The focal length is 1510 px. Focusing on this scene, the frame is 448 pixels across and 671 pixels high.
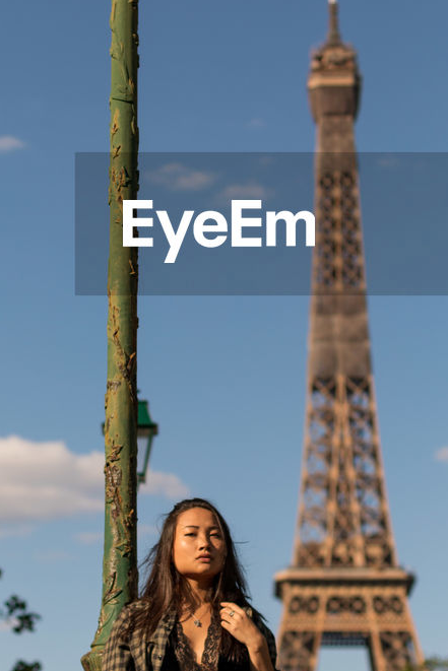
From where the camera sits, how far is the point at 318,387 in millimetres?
77412

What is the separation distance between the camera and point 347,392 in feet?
254

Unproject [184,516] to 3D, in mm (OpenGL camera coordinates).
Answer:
(-123, -560, -4753)

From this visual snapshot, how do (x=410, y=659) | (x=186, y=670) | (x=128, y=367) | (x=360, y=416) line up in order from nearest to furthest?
(x=186, y=670) → (x=128, y=367) → (x=410, y=659) → (x=360, y=416)

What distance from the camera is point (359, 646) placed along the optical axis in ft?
225

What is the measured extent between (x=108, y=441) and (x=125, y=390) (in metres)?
0.22

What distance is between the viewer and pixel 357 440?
75.8m

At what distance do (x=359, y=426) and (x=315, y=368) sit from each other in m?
3.82

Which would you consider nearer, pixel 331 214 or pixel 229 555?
pixel 229 555

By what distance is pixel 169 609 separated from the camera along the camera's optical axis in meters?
4.70

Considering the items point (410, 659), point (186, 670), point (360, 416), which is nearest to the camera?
point (186, 670)

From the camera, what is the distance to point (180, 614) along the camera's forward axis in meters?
4.72

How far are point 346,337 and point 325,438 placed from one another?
588 cm

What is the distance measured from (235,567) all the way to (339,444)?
71.2 meters

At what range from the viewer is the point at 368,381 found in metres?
77.6

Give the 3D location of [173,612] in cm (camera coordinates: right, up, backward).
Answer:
(-16, -84, -469)

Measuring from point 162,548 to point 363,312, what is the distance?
75.1 metres

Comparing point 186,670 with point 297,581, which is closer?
point 186,670

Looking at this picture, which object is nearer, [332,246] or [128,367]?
[128,367]

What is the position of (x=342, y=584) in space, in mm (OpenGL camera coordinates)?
(5229, -10923, -67693)

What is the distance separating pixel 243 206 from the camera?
11.8 metres

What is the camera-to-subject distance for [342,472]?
74.8 meters

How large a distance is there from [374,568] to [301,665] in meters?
6.53
